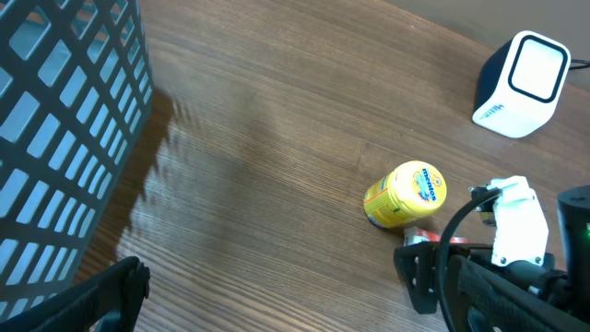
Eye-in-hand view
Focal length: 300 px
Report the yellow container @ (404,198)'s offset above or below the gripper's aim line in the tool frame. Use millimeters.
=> 81 millimeters down
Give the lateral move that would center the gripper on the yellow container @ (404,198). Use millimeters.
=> 105 millimeters to the right
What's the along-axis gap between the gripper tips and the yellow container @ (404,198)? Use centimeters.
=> approximately 17.3 centimeters
